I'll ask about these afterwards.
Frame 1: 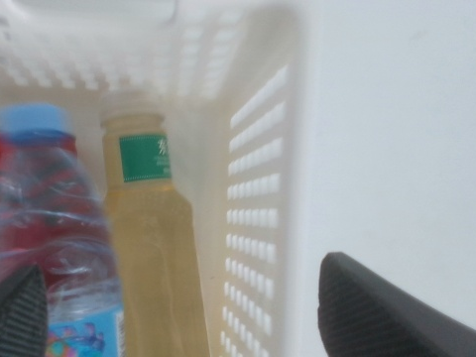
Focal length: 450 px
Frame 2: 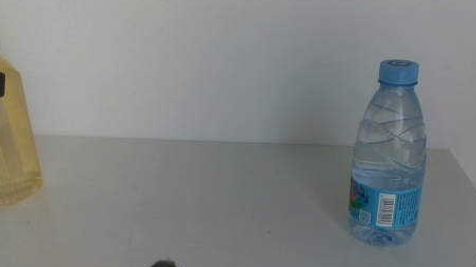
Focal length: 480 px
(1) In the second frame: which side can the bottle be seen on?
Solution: Right.
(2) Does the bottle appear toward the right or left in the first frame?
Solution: Left.
